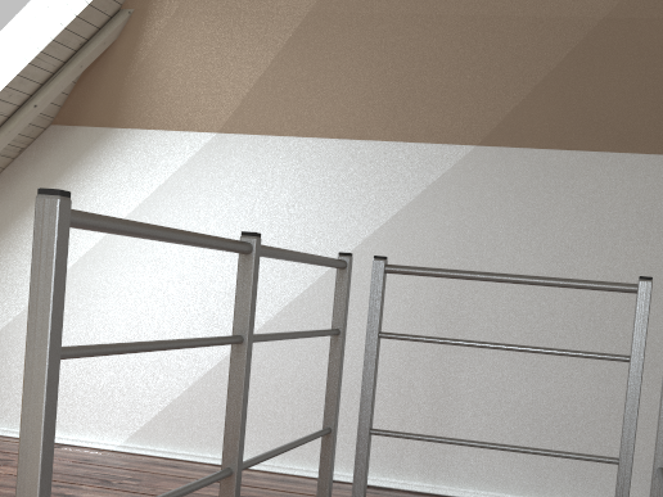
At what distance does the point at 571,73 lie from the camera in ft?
13.1

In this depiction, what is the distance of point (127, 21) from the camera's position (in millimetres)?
4291

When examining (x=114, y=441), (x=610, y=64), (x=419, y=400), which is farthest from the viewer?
(x=114, y=441)

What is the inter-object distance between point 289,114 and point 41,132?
1.07 meters

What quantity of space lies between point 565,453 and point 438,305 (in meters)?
1.50

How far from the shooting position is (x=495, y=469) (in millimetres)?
4139

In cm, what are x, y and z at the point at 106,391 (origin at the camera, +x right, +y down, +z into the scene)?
(-92, 58, 452)

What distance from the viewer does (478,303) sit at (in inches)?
165

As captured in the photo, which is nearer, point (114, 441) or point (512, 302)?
point (512, 302)

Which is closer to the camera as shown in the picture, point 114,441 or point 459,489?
point 459,489

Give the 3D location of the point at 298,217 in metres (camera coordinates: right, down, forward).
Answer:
(-0.13, -0.11, 4.37)

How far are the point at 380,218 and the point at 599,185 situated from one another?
0.80m

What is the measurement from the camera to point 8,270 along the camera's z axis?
466 centimetres

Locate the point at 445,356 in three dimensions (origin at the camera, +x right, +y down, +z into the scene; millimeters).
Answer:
(423, 404, 4206)

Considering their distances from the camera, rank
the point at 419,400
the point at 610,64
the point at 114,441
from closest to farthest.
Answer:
the point at 610,64 < the point at 419,400 < the point at 114,441

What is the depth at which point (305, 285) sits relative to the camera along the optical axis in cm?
435

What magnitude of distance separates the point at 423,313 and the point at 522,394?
0.47m

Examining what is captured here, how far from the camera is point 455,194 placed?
13.9ft

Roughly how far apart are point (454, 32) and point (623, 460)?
1816 mm

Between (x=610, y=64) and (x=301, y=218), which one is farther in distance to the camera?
(x=301, y=218)

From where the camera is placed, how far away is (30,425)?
52.8 inches

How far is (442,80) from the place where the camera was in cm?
411

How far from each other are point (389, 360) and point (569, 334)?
2.18ft
